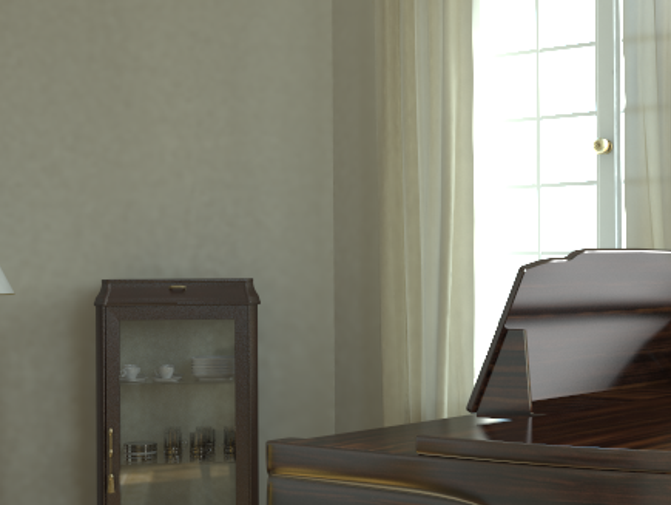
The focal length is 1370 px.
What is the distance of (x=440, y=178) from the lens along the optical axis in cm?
553

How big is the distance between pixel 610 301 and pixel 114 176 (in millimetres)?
4009

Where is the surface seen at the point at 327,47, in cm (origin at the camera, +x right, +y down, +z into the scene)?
(-3, -93, 621)

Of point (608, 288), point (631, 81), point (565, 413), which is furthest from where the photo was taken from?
point (631, 81)

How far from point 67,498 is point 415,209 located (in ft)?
6.60

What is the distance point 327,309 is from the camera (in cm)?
619

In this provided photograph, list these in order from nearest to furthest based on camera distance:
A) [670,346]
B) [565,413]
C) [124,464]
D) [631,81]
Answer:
[565,413], [670,346], [631,81], [124,464]

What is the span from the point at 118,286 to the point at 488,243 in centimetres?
162

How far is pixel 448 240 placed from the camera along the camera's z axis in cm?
544

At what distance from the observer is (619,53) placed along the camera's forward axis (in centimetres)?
556

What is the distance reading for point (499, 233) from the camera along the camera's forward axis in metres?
5.98

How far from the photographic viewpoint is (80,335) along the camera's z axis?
6.12m

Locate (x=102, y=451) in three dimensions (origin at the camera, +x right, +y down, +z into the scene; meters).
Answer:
(-0.94, 0.80, 5.58)

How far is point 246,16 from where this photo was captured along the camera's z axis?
619 cm

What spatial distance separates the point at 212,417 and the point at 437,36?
5.93ft

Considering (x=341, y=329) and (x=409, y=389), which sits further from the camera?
(x=341, y=329)

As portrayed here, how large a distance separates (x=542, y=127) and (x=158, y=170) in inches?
67.5

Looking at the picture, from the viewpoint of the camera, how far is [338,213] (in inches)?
243

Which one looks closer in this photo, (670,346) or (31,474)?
(670,346)

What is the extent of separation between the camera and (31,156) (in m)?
6.12

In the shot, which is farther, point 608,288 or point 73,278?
point 73,278

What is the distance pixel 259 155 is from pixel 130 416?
4.41ft

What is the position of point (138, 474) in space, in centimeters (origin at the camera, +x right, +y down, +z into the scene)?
(-80, 90, 558)
